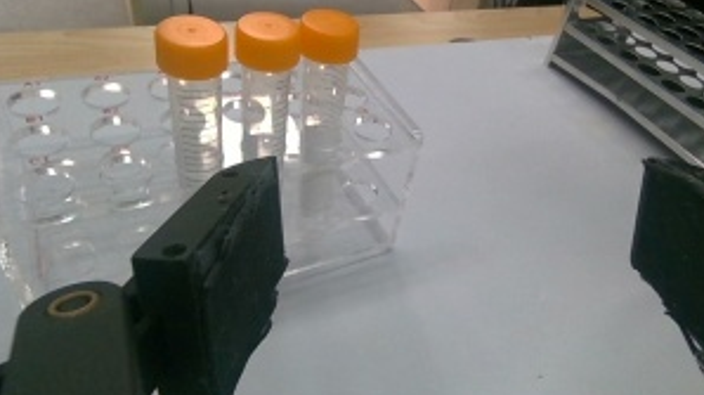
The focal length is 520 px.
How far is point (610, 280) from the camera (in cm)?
28.1
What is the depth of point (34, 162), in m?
0.170
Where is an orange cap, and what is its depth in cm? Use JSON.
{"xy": [192, 41], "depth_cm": 15.0}
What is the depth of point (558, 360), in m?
0.236
